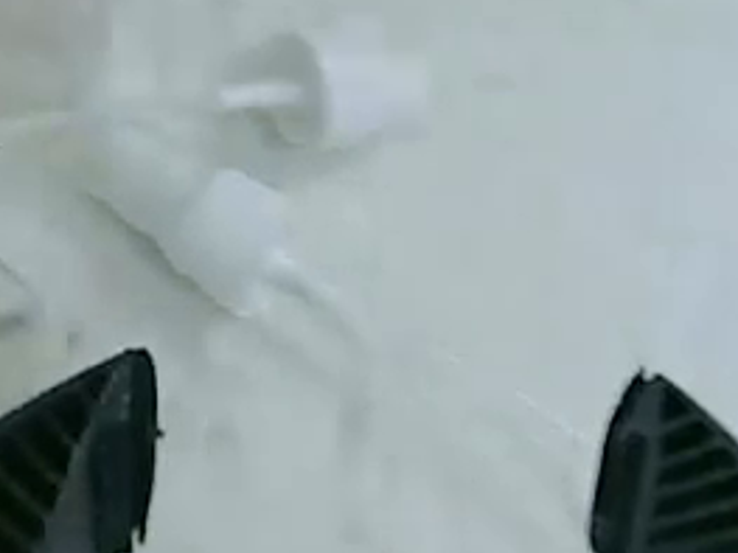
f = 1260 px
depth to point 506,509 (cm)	23.8
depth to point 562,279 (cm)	26.5
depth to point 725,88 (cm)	30.4
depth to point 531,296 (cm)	26.1
